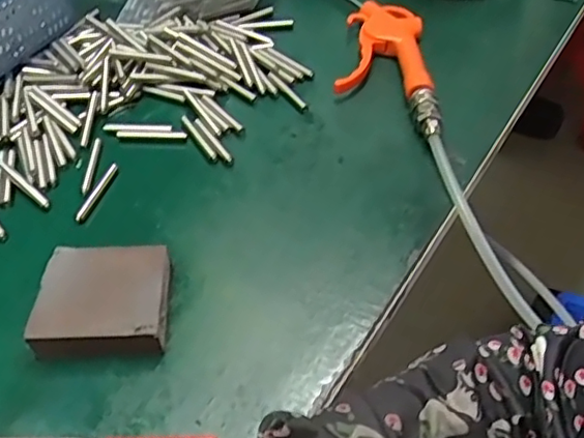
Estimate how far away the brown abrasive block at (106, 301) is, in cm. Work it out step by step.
Edges: (26, 321), (167, 321)
True size ~ 9.0 cm
Apparent size = 167 - 26 = 141 px
Focal length ~ 630 px
Depth = focal length * true size / apparent size = 630 * 9.0 / 141 = 40.2 cm
